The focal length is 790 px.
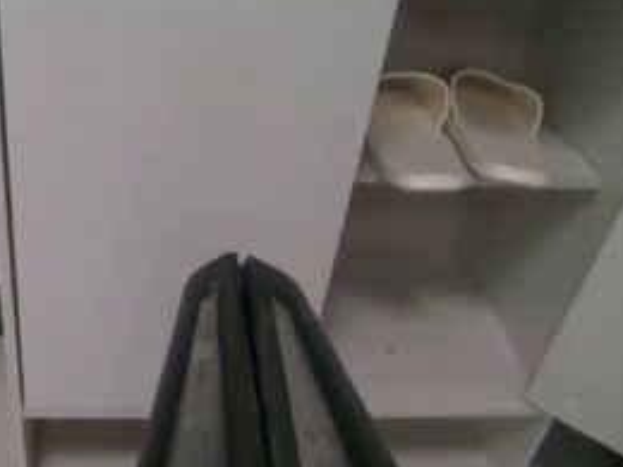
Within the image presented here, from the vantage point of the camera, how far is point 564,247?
0.68 m

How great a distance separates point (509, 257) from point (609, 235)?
6.62 inches

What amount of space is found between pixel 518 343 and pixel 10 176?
0.49m

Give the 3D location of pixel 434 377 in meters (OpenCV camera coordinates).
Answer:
(0.106, 0.128, 0.714)

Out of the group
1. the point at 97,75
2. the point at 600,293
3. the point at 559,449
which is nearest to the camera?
the point at 97,75

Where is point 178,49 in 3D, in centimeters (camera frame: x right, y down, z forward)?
(-7.4, -10.0, 43.7)

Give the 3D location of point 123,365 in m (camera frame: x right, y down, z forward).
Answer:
(-0.137, 0.095, 0.553)

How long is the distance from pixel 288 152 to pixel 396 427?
39.1 cm

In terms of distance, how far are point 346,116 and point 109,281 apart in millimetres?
183

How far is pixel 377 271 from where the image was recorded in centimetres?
80.5

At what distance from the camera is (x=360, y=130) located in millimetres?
497

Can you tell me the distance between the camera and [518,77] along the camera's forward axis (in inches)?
30.78

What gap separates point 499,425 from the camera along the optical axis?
0.77 m

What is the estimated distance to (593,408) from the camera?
0.67 m

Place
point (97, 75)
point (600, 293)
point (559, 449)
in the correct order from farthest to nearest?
point (559, 449), point (600, 293), point (97, 75)

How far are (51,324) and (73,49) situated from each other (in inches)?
7.64

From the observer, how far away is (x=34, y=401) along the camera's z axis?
55.3 centimetres

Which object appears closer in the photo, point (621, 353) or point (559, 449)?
point (621, 353)

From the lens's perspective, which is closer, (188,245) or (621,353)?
(188,245)

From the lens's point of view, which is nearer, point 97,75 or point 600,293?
point 97,75

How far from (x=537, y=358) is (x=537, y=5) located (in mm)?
309

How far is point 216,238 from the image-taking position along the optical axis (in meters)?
0.51

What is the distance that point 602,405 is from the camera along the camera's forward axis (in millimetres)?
662
